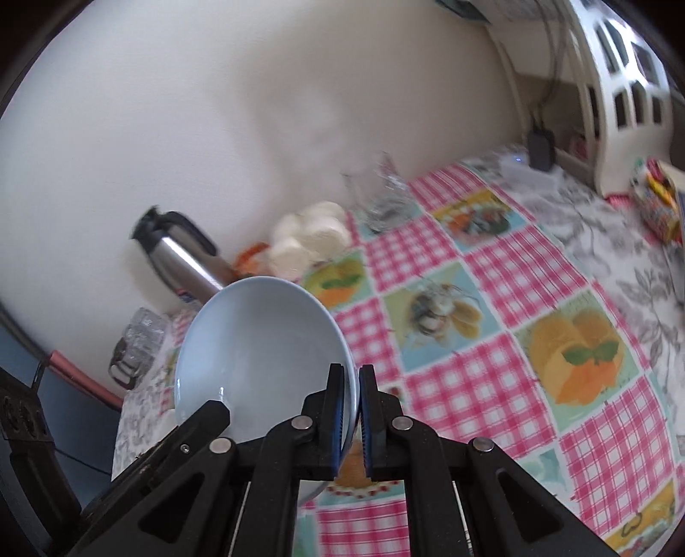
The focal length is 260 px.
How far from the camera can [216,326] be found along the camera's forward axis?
150mm

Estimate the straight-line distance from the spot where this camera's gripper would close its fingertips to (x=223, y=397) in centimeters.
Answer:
8.5

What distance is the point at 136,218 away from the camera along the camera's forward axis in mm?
482

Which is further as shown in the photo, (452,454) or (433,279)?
(433,279)

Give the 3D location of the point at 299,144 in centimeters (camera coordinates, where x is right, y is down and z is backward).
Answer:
(-9.6, -31.4, -45.0)

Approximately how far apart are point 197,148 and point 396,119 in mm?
412

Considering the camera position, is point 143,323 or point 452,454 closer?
point 452,454

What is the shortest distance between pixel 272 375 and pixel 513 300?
0.840 feet

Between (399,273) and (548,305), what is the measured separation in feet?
0.658

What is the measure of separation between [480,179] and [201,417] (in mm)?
505

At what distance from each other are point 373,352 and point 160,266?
17.00 inches

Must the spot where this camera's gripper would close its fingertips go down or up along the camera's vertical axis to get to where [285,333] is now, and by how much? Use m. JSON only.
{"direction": "up", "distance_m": 0.019}

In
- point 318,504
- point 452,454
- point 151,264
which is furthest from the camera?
point 151,264

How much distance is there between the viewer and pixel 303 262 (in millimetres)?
440

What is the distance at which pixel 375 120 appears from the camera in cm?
43.0

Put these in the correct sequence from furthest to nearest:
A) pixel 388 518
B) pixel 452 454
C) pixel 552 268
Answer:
pixel 552 268 > pixel 388 518 > pixel 452 454

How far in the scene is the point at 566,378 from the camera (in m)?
0.175

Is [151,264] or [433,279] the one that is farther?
[151,264]

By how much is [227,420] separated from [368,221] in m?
0.401

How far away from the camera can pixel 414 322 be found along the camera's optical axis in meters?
0.301

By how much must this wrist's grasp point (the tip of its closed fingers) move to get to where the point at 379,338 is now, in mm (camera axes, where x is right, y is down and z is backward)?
(37, 7, -183)

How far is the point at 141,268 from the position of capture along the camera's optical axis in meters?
0.583

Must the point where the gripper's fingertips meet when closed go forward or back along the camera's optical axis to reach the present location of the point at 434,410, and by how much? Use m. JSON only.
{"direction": "forward", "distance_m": 0.102}

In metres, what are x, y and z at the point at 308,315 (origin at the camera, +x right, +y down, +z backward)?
(-0.020, 0.007, -0.136)

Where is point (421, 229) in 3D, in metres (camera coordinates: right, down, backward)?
(0.116, -0.113, -0.390)

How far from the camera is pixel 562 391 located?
171mm

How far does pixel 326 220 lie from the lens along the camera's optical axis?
1.346 ft
